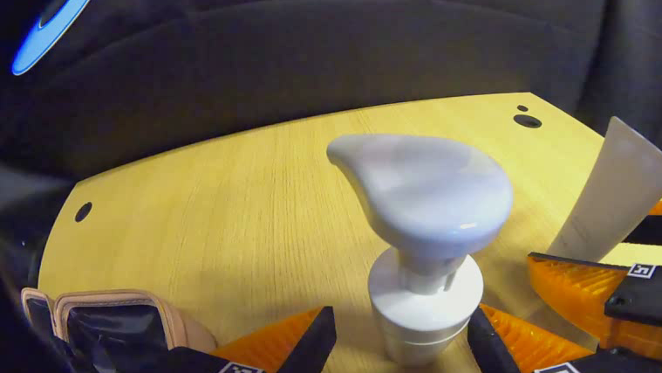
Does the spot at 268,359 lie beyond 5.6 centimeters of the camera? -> Yes
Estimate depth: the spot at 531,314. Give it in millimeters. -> 178 millimeters
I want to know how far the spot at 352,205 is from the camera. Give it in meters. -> 0.323 meters
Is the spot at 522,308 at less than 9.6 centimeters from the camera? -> No
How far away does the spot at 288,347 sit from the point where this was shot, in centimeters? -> 10.3 centimeters
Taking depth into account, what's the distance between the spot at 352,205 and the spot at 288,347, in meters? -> 0.231 meters
